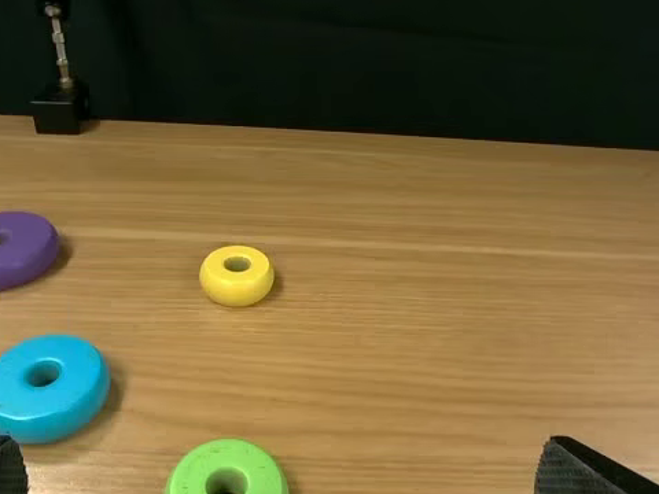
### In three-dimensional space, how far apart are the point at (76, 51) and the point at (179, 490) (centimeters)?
61.3

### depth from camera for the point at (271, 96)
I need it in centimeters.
68.5

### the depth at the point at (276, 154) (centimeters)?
54.9

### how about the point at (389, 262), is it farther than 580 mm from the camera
no

